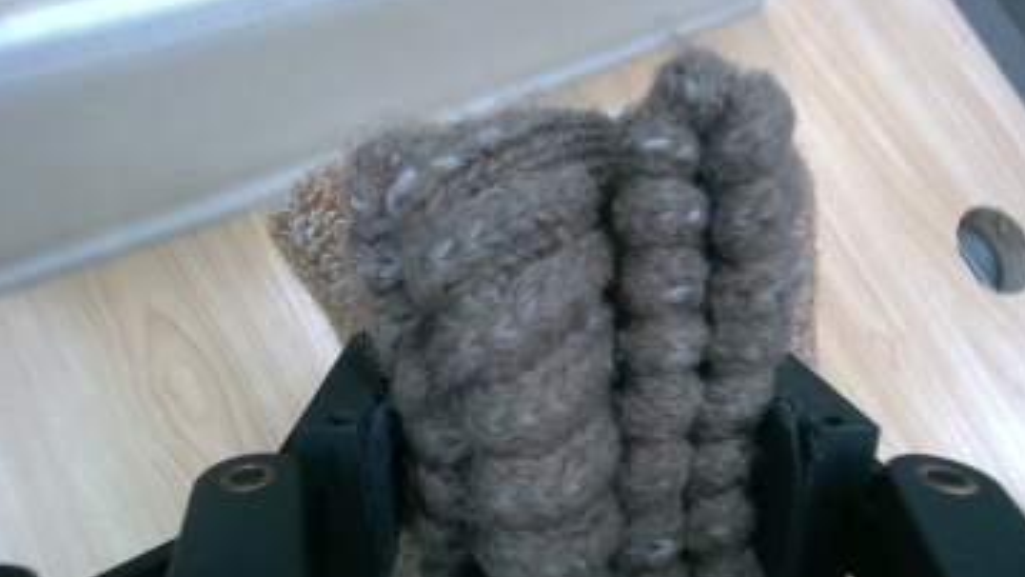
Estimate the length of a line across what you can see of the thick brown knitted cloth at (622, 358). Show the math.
Physical span ≈ 5.0 cm
Opposite edges: (381, 358), (778, 358)
Span in pixels = 778 - 381 = 397 px
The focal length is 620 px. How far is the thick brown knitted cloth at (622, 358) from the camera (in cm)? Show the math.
Depth = focal length · physical span / span in pixels = 620 · 5.0 / 397 = 7.8 cm
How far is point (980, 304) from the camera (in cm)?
31.7
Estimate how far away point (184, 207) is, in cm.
23.3
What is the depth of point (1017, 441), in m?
0.301
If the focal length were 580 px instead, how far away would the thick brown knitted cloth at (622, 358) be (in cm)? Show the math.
Depth = focal length · physical span / span in pixels = 580 · 5.0 / 397 = 7.3 cm
